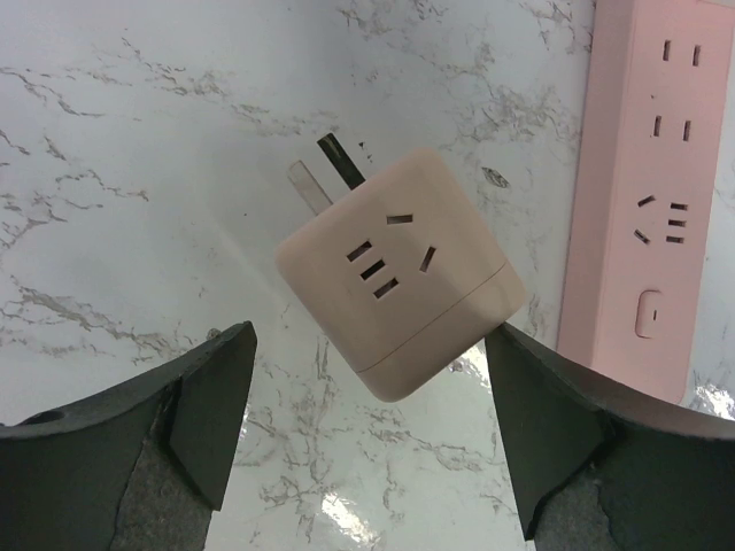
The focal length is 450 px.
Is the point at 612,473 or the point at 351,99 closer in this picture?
the point at 612,473

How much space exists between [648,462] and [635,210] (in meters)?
0.13

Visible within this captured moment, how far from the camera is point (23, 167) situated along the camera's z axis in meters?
0.16

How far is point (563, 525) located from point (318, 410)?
11.1 cm

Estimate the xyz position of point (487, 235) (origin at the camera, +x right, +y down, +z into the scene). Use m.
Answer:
(0.033, -0.012, 0.130)

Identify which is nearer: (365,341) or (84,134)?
(365,341)

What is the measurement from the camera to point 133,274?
16.8cm

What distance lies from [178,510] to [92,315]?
10.5 cm

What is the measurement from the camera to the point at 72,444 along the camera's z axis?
6.0 centimetres

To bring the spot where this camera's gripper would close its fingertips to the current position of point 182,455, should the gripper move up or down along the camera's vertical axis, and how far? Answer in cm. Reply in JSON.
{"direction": "down", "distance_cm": 1.8}

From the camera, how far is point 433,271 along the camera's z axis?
0.416 ft

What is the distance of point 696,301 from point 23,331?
0.839 ft

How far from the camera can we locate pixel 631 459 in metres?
0.07

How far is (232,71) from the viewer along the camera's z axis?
169 mm

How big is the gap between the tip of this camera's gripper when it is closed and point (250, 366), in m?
0.04

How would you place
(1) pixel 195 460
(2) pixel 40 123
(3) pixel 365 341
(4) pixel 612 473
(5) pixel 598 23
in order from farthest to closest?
1. (5) pixel 598 23
2. (2) pixel 40 123
3. (3) pixel 365 341
4. (1) pixel 195 460
5. (4) pixel 612 473

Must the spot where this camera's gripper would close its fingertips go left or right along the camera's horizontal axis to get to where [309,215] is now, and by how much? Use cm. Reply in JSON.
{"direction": "left", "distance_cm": 2.4}

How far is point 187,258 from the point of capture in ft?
0.56

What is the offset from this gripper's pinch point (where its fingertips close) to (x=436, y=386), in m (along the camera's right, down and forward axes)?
(0.028, 0.027, 0.041)

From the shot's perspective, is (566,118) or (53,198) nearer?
(53,198)

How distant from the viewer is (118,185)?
0.542 ft

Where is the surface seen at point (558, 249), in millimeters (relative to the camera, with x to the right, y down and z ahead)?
(80, -12, 194)

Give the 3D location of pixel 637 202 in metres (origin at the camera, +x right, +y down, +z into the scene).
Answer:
(0.099, -0.028, 0.168)

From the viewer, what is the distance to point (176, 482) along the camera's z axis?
0.296 ft

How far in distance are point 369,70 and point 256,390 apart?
0.13m

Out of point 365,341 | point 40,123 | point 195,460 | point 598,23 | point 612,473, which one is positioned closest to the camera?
point 612,473

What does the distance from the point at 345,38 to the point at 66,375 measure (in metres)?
0.17
